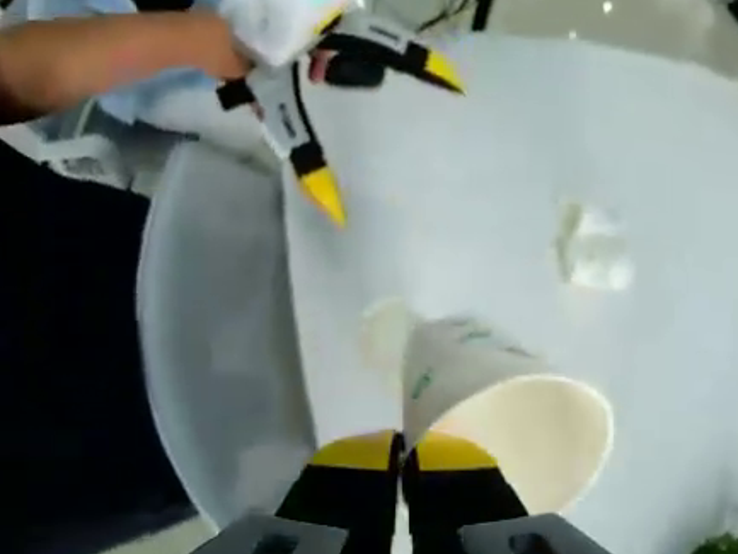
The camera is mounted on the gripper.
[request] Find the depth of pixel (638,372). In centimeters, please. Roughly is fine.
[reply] ~40 cm
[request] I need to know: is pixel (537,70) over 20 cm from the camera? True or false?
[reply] True
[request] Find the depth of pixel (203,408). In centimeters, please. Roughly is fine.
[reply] ~33 cm
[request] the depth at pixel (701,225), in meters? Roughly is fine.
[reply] ~0.43 m
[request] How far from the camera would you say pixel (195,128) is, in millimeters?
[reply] ~751 mm
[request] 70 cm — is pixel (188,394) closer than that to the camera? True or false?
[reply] True
